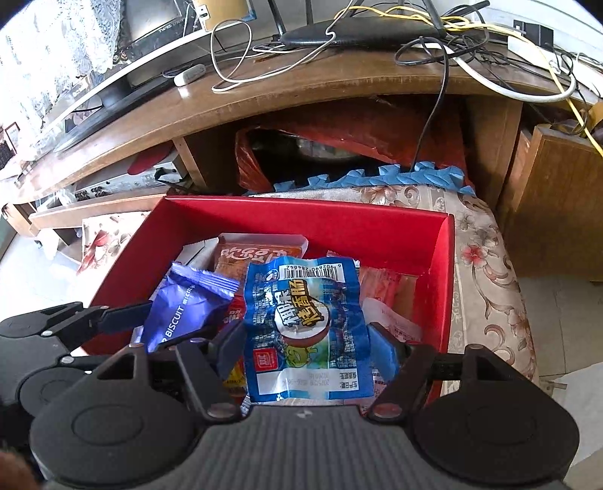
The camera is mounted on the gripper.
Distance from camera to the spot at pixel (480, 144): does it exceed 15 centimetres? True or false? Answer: True
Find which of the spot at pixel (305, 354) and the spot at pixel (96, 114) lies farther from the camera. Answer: spot at pixel (96, 114)
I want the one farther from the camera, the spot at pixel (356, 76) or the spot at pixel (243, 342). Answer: spot at pixel (356, 76)
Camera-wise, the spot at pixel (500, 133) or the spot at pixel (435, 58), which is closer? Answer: spot at pixel (435, 58)
